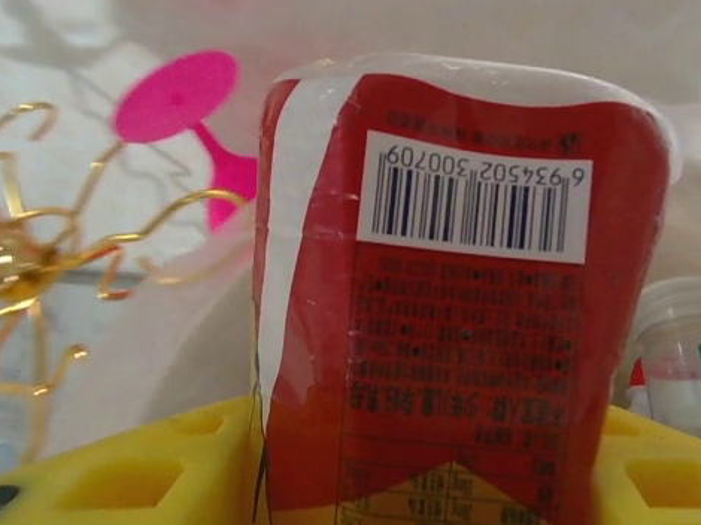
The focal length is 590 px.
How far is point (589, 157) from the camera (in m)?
0.065
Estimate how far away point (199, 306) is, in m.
0.222
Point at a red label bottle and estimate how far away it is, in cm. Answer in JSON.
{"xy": [461, 333], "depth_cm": 6.5}
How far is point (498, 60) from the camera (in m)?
0.321
